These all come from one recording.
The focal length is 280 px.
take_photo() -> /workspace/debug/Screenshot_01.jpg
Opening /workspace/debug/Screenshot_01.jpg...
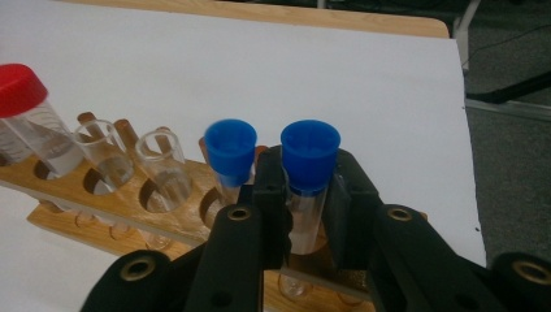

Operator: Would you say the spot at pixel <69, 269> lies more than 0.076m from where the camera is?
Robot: Yes.
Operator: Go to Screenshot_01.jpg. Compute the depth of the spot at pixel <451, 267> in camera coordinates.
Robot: 0.053m.
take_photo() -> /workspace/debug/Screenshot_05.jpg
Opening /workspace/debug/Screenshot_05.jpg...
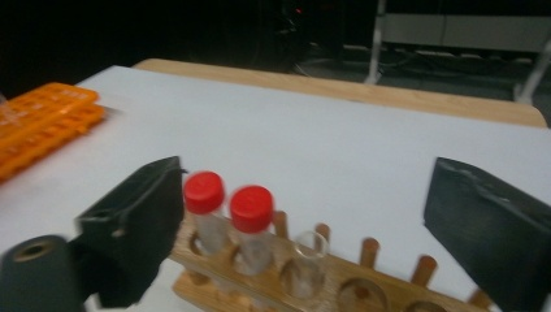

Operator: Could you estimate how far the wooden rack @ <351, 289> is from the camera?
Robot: 0.142m.
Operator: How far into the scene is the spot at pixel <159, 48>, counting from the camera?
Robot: 1.542m.
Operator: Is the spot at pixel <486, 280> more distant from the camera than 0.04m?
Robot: Yes.
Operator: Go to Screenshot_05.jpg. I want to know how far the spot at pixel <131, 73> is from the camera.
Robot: 0.604m.
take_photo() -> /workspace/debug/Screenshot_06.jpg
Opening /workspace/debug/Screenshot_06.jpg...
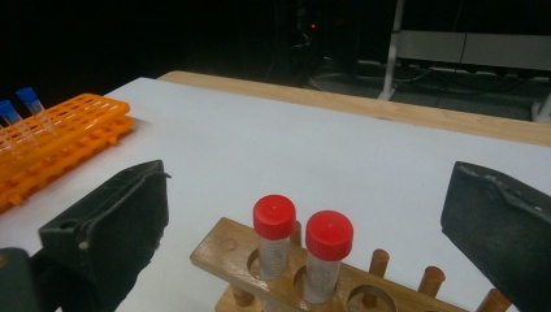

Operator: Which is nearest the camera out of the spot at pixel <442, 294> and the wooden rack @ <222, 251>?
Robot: The wooden rack @ <222, 251>.
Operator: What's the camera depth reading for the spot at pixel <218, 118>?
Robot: 0.474m.
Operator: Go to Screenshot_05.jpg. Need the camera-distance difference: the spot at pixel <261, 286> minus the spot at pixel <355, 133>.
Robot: -0.226m.
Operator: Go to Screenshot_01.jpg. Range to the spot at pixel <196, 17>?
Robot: 0.415m.
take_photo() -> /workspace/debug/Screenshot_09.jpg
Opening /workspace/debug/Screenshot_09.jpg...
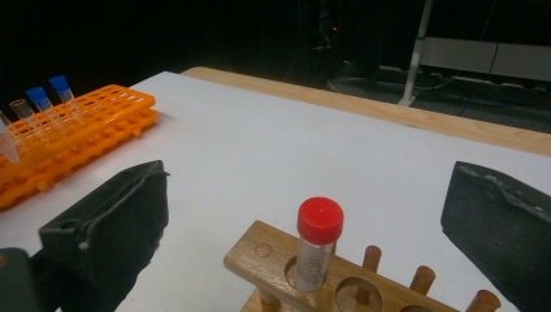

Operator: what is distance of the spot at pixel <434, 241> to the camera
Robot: 0.259m.
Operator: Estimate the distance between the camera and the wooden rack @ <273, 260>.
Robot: 0.160m.
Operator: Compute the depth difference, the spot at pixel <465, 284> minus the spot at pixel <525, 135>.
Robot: -0.181m.
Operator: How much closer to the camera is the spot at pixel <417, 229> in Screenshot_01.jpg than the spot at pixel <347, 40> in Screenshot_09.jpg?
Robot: 1.982m.
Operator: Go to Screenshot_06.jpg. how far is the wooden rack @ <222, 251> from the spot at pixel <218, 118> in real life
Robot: 0.332m.
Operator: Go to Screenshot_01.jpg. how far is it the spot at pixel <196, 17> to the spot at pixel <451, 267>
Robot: 0.452m.
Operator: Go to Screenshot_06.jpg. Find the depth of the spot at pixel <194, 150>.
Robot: 0.409m.
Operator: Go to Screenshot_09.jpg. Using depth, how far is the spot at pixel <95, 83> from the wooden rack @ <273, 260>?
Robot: 1.239m.
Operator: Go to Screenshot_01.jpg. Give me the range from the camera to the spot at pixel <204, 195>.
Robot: 0.109m.
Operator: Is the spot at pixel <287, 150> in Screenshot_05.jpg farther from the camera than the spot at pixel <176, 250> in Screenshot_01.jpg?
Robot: Yes.
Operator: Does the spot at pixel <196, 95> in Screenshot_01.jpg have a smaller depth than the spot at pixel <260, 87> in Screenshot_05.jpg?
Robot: Yes.
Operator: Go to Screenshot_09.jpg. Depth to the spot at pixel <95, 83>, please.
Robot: 1.114m.
